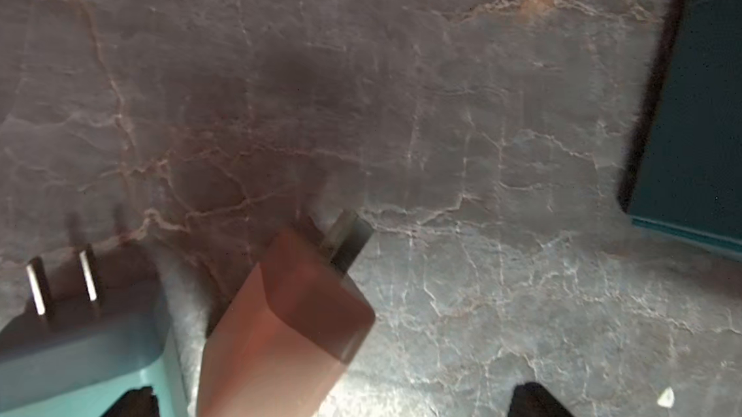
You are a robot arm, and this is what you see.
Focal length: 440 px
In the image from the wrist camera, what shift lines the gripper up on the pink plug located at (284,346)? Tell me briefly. Slide 1.2 cm left and 0.2 cm up.
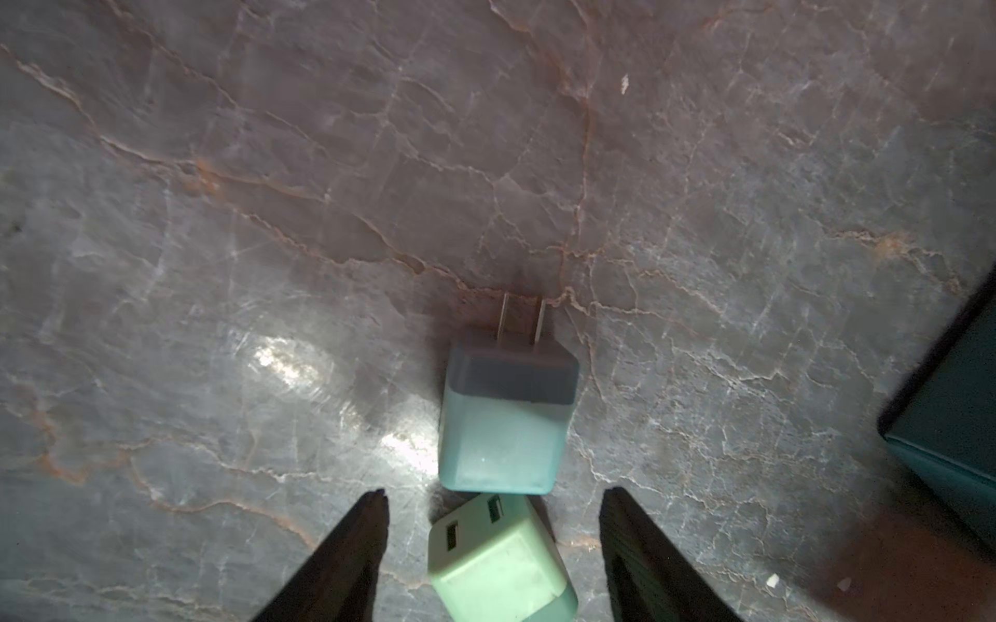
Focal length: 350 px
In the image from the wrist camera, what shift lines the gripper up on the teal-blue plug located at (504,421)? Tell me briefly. Slide 0.3 cm right and 0.9 cm up.
